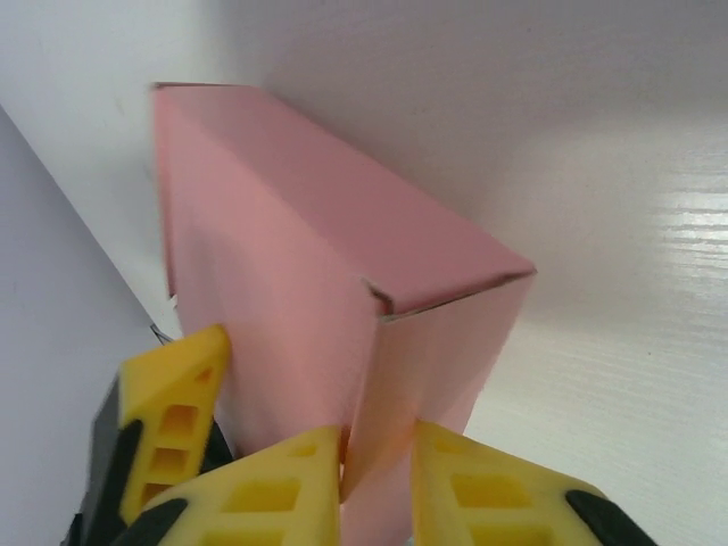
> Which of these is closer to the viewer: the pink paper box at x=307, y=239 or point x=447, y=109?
Looks like the pink paper box at x=307, y=239.
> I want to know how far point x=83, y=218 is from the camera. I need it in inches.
Roughly 23.7 inches.
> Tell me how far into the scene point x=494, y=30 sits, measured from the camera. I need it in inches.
Approximately 4.3 inches.
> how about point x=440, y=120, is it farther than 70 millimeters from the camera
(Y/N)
Y
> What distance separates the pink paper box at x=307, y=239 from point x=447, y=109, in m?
About 0.071 meters apart.
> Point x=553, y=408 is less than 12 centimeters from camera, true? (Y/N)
N
